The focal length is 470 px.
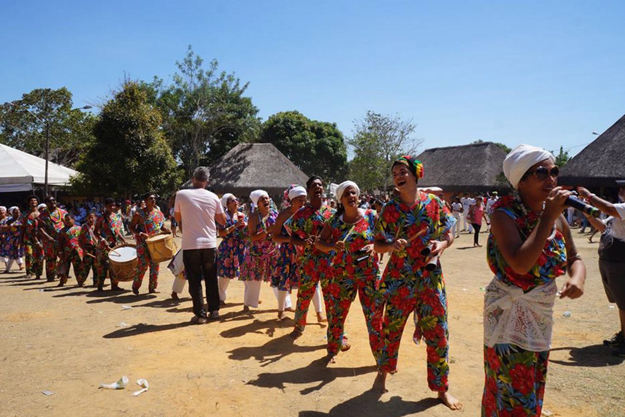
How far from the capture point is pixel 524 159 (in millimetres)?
2743

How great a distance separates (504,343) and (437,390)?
61.5 inches

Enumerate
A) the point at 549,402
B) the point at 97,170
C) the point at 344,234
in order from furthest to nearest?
1. the point at 97,170
2. the point at 344,234
3. the point at 549,402

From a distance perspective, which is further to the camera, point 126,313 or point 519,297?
point 126,313

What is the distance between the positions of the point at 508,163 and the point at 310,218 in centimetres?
322

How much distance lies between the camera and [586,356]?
18.2 feet

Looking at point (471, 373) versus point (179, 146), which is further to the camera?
point (179, 146)

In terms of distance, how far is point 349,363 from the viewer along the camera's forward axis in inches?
209

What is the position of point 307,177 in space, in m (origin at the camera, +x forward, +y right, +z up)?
(40.62, -0.42, 2.70)

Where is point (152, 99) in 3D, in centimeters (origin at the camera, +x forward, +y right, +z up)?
(3292, -1116, 758)

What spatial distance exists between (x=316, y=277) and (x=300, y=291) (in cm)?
32

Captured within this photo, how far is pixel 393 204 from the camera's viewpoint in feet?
13.9

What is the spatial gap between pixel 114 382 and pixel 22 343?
239 cm

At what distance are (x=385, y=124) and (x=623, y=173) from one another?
18.7 metres

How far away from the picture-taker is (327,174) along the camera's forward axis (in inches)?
1923

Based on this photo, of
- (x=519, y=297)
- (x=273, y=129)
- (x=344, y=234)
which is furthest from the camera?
(x=273, y=129)

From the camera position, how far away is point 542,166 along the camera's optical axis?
8.92 ft

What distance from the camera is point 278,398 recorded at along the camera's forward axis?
445 centimetres

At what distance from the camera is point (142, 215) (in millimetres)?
9198

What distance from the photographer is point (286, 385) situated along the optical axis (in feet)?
15.6

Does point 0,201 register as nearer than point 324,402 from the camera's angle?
No

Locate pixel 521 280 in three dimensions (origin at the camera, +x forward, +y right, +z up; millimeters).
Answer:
(2722, 1197, -415)

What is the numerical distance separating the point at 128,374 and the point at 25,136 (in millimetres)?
45351
